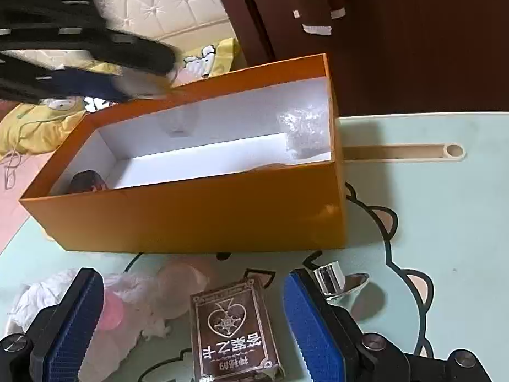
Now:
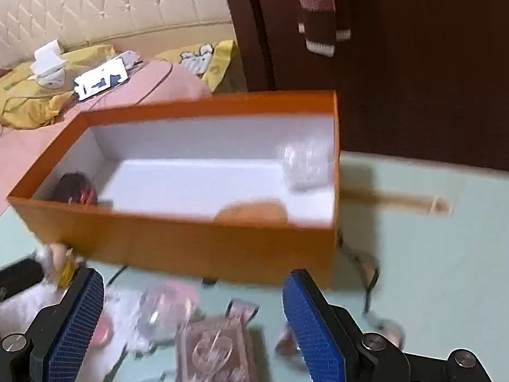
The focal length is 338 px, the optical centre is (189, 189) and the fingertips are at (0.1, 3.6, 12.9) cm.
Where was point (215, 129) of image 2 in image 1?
[216, 109]
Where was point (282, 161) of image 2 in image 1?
[285, 129]
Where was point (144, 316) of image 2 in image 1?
[159, 295]
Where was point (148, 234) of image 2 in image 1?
[159, 211]
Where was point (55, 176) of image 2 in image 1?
[67, 177]
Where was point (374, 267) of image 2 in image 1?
[391, 219]
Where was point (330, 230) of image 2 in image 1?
[332, 169]
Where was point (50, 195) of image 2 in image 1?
[62, 192]
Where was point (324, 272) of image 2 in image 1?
[338, 225]
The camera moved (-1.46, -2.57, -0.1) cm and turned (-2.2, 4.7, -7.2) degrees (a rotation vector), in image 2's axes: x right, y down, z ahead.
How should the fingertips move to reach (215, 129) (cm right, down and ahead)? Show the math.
Match in image 1: (216, 109)
Lens distortion: small
Without the rotation = (216, 109) rotated by (2.2, -4.7, 7.2) degrees = (199, 98)
Shift in y = 98 - 129 = -31 px
Pixels from centre = 98 - 189 = -91 px
Depth = (focal length × move down - pixels from centre × move ahead) / shift = (338 × (-2.57) - (-91) × (-0.1)) / (-31) = (-868.66 - 9.1) / (-31) = -877.76 / (-31) = 28.3 cm
Right of the camera = (x - centre x) × depth / focal length = (215 - 189) × 28.3 / 338 = 2.2 cm
Down from the camera = (y - centre y) × depth / focal length = (129 - 189) × 28.3 / 338 = -5.0 cm
Offset = (right, down, depth) - fingertips = (2.2, -5.0, 28.3) - (0.1, 3.6, 12.9) = (2.1, -8.6, 15.4) cm
Between the fingers? no
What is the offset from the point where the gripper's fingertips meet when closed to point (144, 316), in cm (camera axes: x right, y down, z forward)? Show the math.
Match in image 1: (159, 295)
Lens distortion: too large to triangulate
Estimated depth ≈ 20.3 cm
Right of the camera ≈ -2.9 cm
Down from the camera ≈ 8.0 cm
Offset = (right, down, depth) - fingertips = (-2.9, 8.0, 20.3) - (0.1, 3.6, 12.9) = (-3.0, 4.4, 7.4) cm
Between the fingers? no
